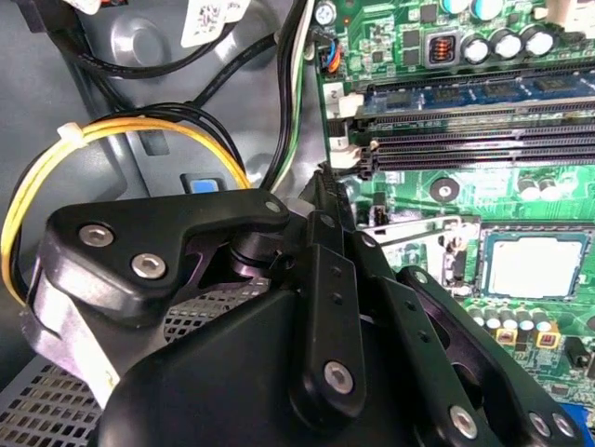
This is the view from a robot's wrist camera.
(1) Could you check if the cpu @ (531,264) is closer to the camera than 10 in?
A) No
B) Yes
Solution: B
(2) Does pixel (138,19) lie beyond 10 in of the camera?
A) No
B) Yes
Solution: A
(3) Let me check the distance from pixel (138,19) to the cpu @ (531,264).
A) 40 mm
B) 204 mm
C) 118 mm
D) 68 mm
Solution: B
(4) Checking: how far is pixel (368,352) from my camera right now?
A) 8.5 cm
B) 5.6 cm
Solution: A
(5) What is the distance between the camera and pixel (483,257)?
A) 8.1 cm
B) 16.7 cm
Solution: B
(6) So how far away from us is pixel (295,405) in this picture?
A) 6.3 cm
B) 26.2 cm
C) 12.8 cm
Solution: A
